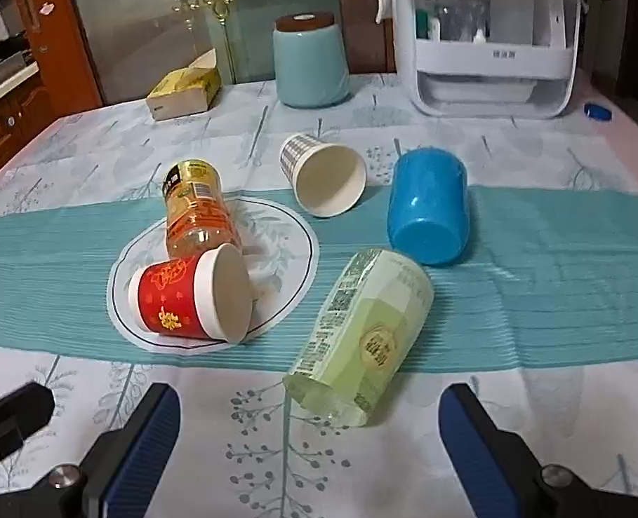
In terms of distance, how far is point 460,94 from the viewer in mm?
546

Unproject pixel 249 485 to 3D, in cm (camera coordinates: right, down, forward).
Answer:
(-4.2, 13.7, 23.3)

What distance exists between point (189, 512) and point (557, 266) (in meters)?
0.347

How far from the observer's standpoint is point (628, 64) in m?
2.293

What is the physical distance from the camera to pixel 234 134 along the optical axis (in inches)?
22.85

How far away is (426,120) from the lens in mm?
558

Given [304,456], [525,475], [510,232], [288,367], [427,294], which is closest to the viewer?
[525,475]

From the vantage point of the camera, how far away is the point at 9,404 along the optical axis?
113 mm

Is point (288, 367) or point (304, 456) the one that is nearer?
point (304, 456)

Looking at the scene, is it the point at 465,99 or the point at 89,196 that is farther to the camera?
the point at 465,99

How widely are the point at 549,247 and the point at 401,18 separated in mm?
360

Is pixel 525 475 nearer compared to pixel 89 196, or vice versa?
pixel 525 475

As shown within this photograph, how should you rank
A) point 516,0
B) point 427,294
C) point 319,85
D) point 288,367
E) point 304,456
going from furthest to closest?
point 319,85 → point 516,0 → point 288,367 → point 427,294 → point 304,456

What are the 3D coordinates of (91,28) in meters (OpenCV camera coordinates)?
(-0.458, -0.476, 0.695)

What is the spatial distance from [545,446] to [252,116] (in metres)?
0.571

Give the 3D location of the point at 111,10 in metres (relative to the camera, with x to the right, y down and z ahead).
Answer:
(-0.405, -0.498, 0.677)

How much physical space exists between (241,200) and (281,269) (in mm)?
124

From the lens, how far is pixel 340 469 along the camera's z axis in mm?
236

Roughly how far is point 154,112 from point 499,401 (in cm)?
65.6

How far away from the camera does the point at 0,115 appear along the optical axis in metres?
1.299

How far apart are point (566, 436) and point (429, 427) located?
94mm

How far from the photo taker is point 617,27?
7.202ft

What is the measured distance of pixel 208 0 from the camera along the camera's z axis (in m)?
0.674
